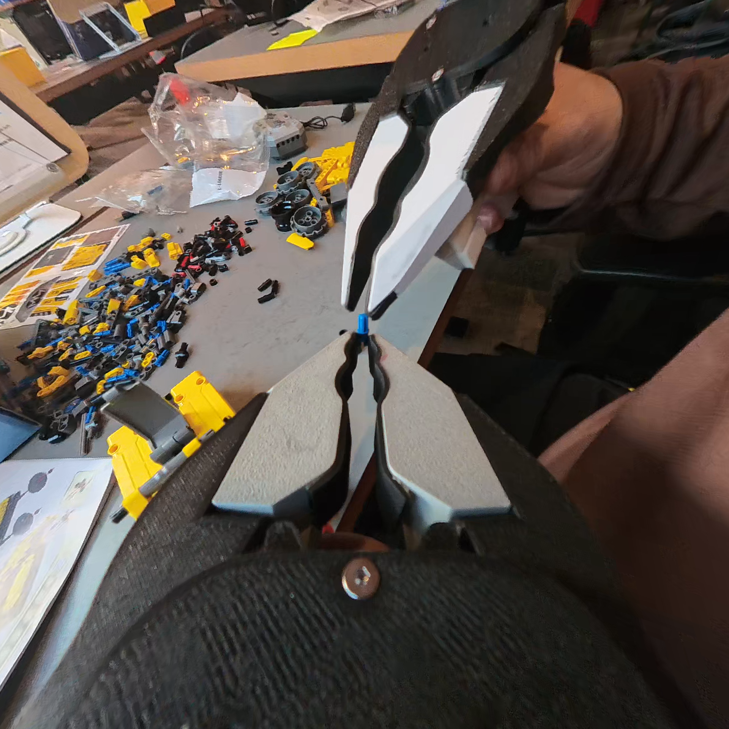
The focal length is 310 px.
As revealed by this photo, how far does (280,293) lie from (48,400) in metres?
0.226

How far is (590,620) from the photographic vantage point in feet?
0.156

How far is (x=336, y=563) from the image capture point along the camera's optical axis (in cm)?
5.2

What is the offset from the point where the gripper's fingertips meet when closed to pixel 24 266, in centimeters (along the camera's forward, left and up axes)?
(29.0, 49.1, 12.6)

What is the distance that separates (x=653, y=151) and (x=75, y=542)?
414mm

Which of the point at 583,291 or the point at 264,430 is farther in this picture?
the point at 583,291

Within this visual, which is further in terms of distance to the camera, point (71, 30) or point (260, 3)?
point (71, 30)

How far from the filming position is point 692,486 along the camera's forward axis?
12.5 cm

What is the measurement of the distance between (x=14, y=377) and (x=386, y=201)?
1.305ft

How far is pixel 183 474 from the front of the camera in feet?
0.232

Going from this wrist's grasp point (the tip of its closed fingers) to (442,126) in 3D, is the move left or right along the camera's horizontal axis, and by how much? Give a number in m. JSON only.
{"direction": "right", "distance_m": 0.034}

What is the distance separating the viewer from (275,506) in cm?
6.4

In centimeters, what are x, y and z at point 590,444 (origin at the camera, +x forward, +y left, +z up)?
(18.8, -13.9, -4.9)

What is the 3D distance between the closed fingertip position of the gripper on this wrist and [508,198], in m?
0.135

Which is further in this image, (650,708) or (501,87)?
(501,87)

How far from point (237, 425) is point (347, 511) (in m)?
0.120

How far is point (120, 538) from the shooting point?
0.631ft

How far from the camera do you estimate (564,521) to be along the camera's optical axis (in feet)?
0.202

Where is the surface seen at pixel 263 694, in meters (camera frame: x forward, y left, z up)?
(0.039, 0.013, -0.042)

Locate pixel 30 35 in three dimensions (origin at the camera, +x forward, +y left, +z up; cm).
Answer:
(340.4, 371.2, 366.6)

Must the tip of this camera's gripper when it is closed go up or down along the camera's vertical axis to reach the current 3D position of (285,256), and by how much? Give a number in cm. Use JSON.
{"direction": "up", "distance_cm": 10.2}

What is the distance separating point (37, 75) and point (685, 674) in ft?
7.784

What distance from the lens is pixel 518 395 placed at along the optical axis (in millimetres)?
287

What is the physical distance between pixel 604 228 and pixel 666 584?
8.47 inches

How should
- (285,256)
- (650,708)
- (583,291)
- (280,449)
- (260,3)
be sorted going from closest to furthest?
(650,708)
(280,449)
(285,256)
(583,291)
(260,3)

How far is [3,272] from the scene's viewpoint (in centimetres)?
44.1

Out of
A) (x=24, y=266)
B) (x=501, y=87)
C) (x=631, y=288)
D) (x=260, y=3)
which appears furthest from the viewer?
(x=260, y=3)
